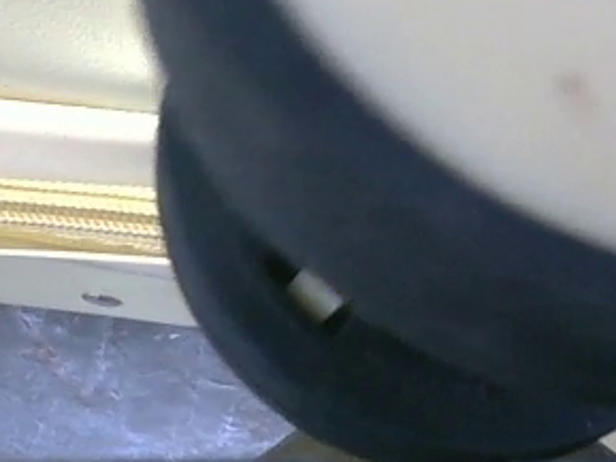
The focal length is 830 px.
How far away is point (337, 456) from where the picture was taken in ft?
0.26

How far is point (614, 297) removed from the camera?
0.03 m

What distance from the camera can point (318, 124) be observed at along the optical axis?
0.04m

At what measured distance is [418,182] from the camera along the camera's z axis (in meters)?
0.04

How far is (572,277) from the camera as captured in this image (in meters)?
0.03

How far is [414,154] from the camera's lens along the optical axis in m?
0.04

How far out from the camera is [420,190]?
0.04 meters
